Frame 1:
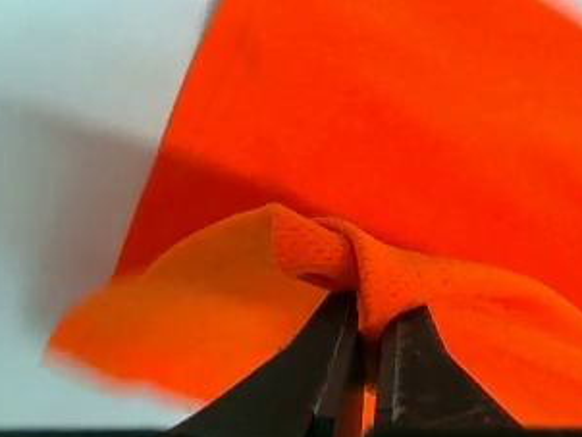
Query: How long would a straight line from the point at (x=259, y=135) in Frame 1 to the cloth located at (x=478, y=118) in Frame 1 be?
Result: around 106 mm
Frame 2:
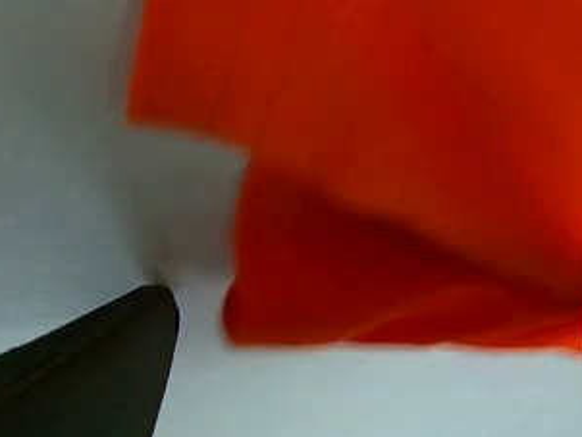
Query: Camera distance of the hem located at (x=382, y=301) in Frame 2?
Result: around 149 mm
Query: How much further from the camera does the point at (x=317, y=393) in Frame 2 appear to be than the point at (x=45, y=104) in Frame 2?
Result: around 80 mm
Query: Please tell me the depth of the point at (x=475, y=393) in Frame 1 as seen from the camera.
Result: around 89 mm
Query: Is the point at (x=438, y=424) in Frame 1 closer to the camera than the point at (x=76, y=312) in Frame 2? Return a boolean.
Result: true
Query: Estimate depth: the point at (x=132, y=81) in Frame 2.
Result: around 116 mm
